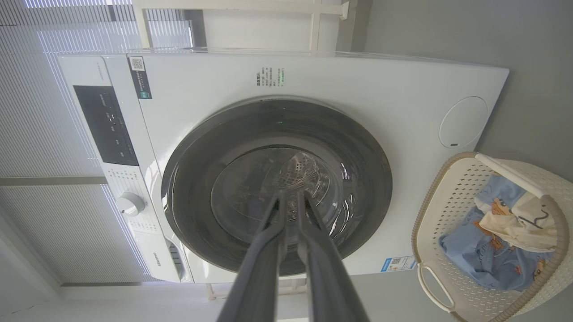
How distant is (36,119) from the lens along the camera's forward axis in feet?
3.93

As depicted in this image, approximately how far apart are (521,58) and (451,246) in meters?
0.38

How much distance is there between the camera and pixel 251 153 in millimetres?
432

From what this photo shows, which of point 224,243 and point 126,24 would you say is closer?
point 224,243

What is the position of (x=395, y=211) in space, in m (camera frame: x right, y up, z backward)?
(0.276, -0.085, -0.550)

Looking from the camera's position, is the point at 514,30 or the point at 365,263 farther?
the point at 365,263

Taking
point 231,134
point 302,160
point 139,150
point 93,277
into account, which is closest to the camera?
point 231,134

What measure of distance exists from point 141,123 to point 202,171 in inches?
5.27

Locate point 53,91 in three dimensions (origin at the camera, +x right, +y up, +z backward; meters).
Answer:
(-1.270, 0.470, -1.153)

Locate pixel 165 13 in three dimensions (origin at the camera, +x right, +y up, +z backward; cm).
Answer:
(-59.8, 82.3, -108.0)

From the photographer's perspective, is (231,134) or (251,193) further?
(251,193)

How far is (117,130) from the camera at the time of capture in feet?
1.30

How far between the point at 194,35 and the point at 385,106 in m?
1.18

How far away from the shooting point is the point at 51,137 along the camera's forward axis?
1.26m

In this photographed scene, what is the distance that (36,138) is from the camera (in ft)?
4.11

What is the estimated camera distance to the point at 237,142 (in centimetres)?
38.4

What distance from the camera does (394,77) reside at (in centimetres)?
38.3

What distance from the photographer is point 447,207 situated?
47.9cm

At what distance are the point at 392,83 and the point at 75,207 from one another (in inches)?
81.06

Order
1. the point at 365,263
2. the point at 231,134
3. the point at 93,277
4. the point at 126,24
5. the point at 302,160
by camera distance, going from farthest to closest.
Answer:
1. the point at 93,277
2. the point at 126,24
3. the point at 365,263
4. the point at 302,160
5. the point at 231,134

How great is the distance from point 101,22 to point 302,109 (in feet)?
4.57

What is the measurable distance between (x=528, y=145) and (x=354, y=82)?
0.35 m

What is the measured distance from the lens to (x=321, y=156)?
16.99 inches
